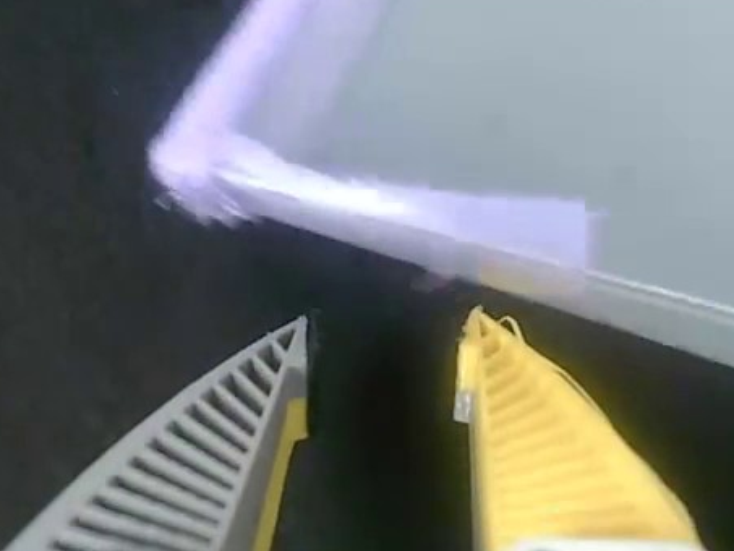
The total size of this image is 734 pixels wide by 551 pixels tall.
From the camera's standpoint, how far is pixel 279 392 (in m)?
0.115

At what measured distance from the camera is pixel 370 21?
174mm

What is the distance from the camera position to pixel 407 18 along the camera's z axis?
0.173 metres

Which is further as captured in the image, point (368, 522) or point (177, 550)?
point (368, 522)

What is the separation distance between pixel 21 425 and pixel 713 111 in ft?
0.555

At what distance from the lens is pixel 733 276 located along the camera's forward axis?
151 mm

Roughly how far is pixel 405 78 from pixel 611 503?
11.3 cm

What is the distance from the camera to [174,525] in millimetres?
90

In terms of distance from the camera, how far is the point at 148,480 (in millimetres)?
95

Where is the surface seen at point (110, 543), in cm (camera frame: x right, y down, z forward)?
(-2.9, 3.0, 8.6)

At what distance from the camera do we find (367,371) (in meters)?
0.163

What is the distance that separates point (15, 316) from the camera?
17.6 cm

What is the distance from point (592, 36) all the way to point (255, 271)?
0.095 m

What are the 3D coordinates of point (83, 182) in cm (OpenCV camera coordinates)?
(-6.9, -2.3, 18.0)

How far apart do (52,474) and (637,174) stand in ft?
0.476

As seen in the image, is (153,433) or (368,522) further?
(368,522)

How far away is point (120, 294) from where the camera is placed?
0.175 meters

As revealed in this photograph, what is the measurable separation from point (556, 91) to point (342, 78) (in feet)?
0.164

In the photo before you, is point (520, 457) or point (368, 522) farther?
point (368, 522)

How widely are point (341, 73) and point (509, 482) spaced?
4.41 inches

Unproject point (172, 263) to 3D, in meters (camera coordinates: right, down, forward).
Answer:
(-0.046, -0.003, 0.175)
